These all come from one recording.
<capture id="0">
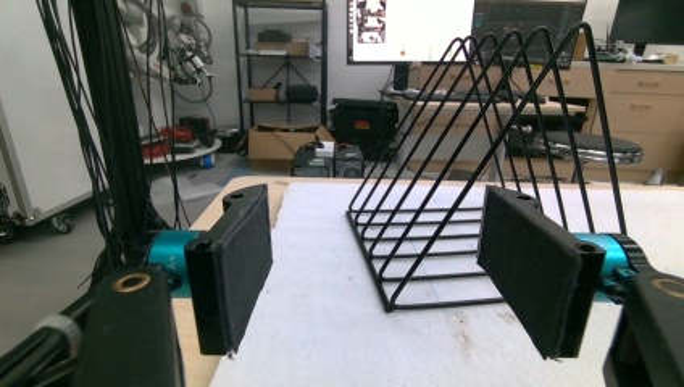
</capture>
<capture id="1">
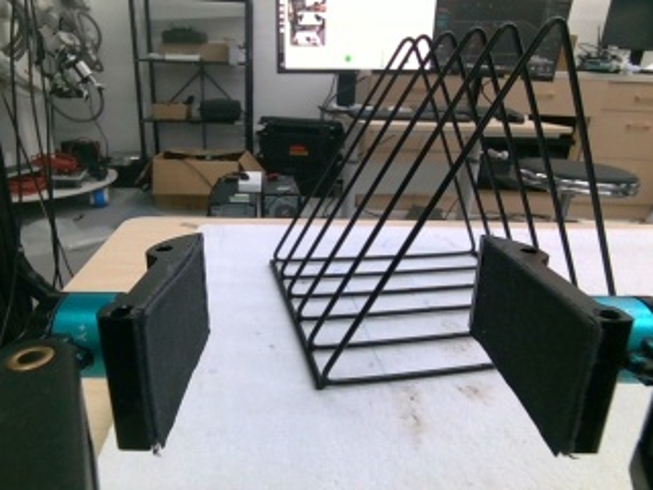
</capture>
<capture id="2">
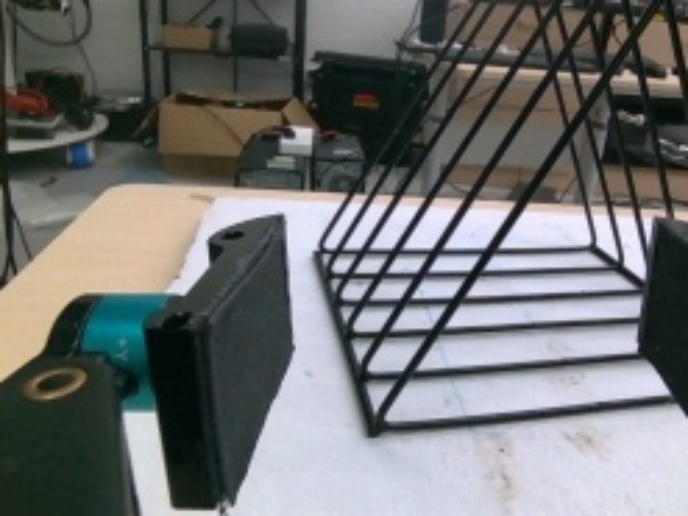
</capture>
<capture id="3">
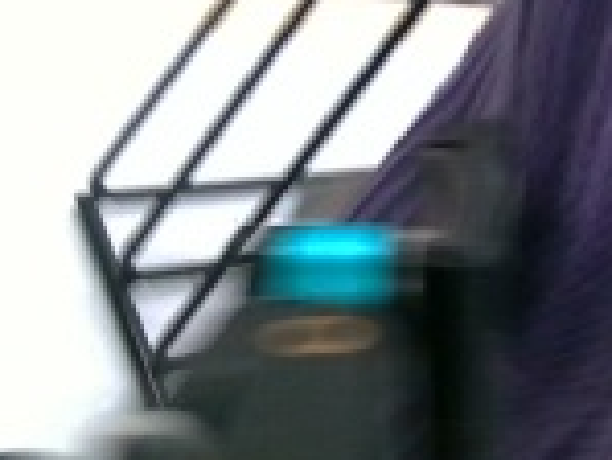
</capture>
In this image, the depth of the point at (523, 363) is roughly 0.1 meters.
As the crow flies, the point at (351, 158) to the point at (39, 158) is 0.1 meters.
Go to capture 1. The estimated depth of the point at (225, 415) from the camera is 0.2 meters.
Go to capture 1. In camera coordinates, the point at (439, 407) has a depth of 0.2 meters.
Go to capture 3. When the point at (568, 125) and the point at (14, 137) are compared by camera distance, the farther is the point at (14, 137).
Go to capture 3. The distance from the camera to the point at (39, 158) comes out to 0.3 meters.
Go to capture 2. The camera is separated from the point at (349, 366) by 0.3 meters.
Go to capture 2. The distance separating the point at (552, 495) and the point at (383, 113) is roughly 2.7 meters.
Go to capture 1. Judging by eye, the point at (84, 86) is 2.5 meters from the camera.
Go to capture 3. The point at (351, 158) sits 0.3 meters from the camera.
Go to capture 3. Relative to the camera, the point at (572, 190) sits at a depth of 0.1 meters.
